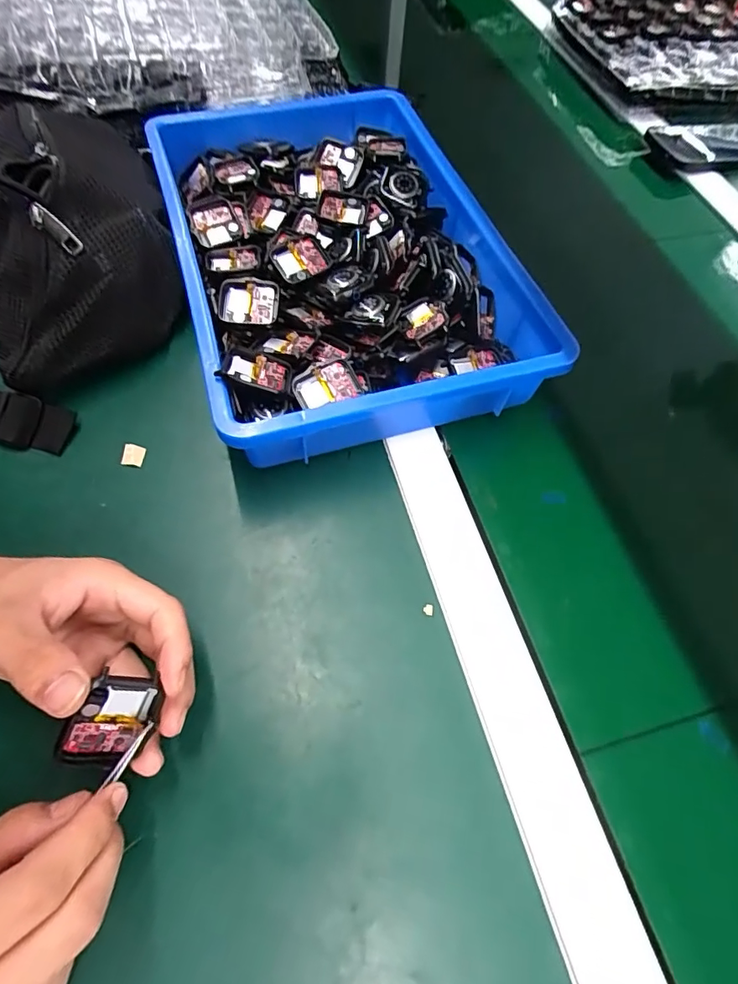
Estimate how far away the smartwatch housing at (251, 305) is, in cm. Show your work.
Edge pixels: (217, 302), (279, 302)
Physical size ~ 4.6 cm
Apparent size = 279 - 217 = 62 px
Focal length ~ 500 px
Depth = focal length * physical size / apparent size = 500 * 4.6 / 62 = 37.1 cm
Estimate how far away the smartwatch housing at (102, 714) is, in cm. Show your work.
Edge pixels: (140, 677), (78, 765)
Physical size ~ 4.9 cm
Apparent size = sqrt((140 - 78)**2 + (765 - 677)**2) = 108 px
Depth = focal length * physical size / apparent size = 500 * 4.9 / 108 = 22.7 cm
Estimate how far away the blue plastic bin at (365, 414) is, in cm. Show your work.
Edge pixels: (211, 419), (574, 337)
Physical size ~ 32.0 cm
Apparent size = sqrt((574 - 211)**2 + (419 - 337)**2) = 372 px
Depth = focal length * physical size / apparent size = 500 * 32.0 / 372 = 43.0 cm
